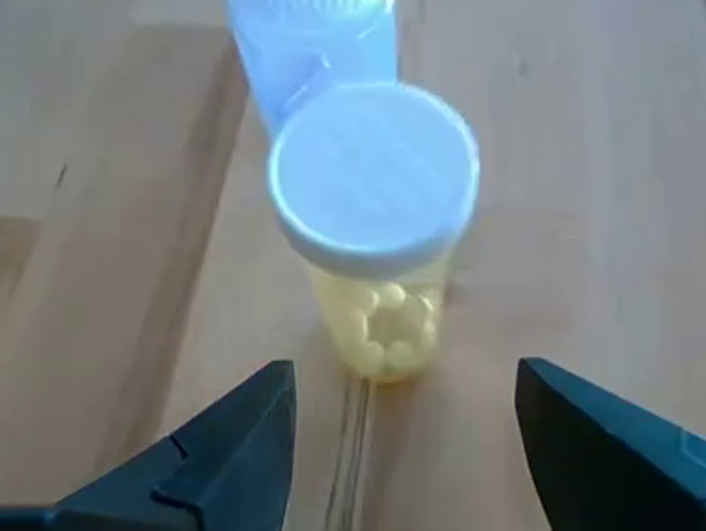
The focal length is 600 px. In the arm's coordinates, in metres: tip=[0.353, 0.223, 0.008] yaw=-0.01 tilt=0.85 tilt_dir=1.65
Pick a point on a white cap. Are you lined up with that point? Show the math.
White cap: at (374, 167)
Spot straight below the gripper: (416, 381)
Gap right in the picture ≈ -0.004 m
Gap up in the picture ≈ 0.012 m
Picture right, in the arm's axes = (cos(yaw), sin(yaw)) = (cos(-0.01), sin(-0.01)) = (1.000, -0.010)
Picture up, in the arm's axes = (-sin(yaw), cos(yaw)) = (0.010, 1.000)
Move = gap right × picture right + gap up × picture up = -0.004 × (1.000, -0.010) + 0.012 × (0.010, 1.000) = (-0.004, 0.012) m
Goal = tip + move = (0.353, 0.223) + (-0.004, 0.012) = (0.349, 0.235) m
Distance to move = √((-0.004)² + 0.012²) = 0.013 m
Lined up (within 0.02 m)? 0.013 < 0.02, so yes
